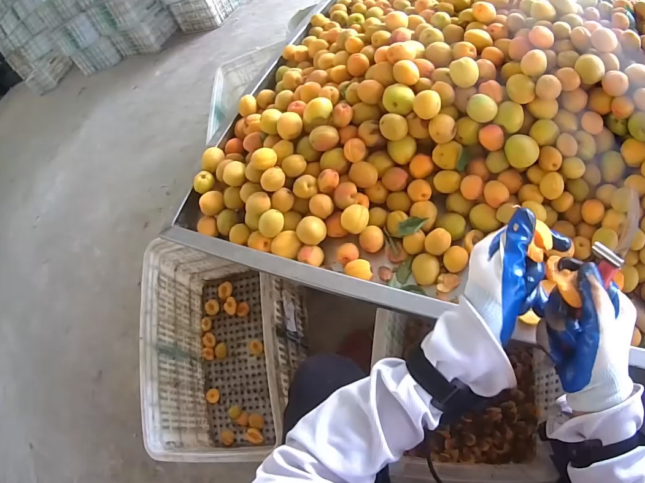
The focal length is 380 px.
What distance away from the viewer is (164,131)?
1.46 metres

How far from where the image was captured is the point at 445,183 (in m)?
0.53

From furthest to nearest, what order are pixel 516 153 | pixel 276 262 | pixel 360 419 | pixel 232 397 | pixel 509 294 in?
pixel 232 397 > pixel 276 262 > pixel 516 153 > pixel 360 419 > pixel 509 294

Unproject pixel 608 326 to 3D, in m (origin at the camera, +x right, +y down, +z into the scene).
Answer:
(0.234, 0.070, 0.240)

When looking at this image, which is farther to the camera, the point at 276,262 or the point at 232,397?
the point at 232,397

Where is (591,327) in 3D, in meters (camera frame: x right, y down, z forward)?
(0.218, 0.070, 0.245)

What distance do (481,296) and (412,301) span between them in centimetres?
17.4

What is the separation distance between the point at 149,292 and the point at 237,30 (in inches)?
59.82

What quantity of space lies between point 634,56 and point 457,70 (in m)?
0.31

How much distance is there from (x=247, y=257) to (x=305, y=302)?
44.2 centimetres

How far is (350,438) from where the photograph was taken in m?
0.32

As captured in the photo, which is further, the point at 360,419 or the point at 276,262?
the point at 276,262

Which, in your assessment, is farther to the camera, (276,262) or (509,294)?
(276,262)

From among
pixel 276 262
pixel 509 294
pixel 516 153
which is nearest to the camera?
pixel 509 294

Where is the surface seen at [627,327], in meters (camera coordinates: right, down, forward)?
(0.263, 0.074, 0.244)

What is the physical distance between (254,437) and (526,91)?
0.91m

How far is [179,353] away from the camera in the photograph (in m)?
0.88

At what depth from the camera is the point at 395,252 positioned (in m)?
0.55

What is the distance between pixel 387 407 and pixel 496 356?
11.1 cm

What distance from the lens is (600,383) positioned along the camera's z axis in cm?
23.8

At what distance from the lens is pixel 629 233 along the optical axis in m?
0.25

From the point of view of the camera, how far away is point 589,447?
24.3 centimetres

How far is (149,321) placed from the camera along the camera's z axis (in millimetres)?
817
